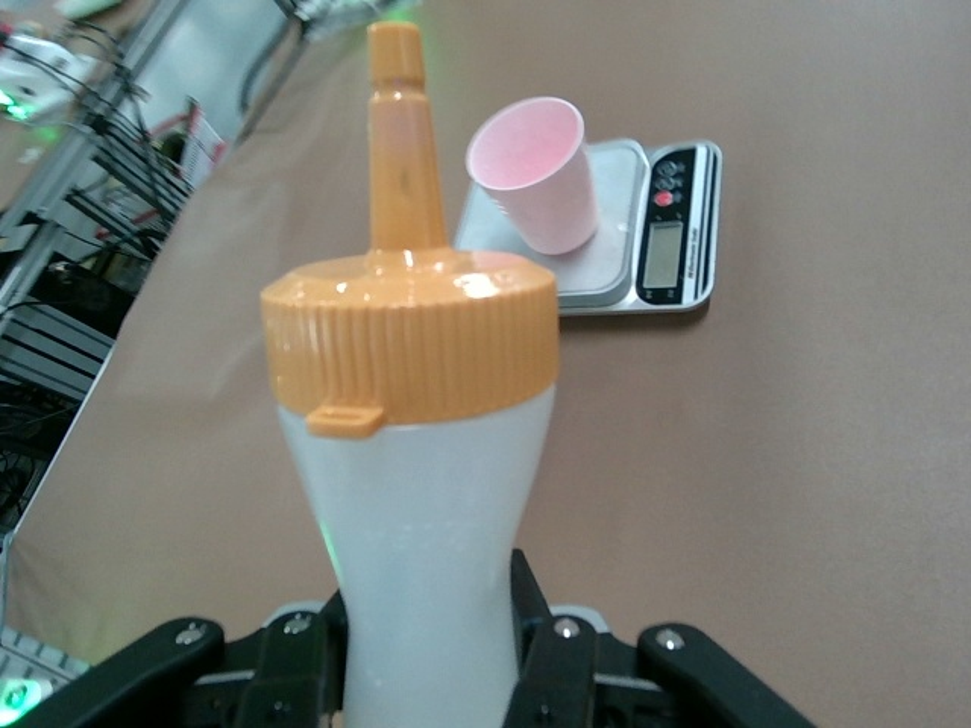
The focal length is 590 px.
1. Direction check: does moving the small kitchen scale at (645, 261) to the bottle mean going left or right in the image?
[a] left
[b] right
[a]
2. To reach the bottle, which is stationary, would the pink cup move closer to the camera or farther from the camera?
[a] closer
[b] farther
[a]
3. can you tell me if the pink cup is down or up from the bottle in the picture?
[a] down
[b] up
[b]
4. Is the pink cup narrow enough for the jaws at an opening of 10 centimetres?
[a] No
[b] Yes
[b]
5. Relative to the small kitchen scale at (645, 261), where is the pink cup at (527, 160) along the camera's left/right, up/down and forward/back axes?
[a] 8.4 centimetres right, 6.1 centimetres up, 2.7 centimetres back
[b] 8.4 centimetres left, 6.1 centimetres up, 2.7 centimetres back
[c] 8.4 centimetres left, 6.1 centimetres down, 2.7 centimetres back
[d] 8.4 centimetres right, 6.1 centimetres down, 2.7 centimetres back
[b]
